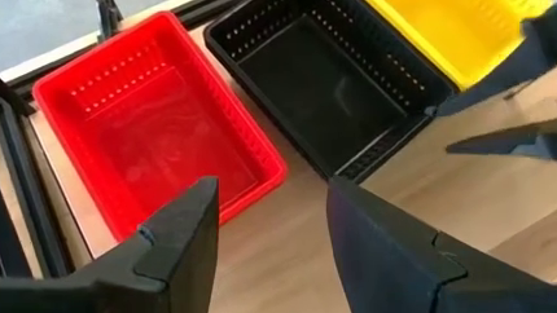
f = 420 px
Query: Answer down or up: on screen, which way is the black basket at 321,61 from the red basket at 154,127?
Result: up
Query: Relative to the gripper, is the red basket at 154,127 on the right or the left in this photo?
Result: left
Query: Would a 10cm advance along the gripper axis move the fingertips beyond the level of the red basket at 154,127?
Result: No
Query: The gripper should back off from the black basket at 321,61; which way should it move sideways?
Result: left
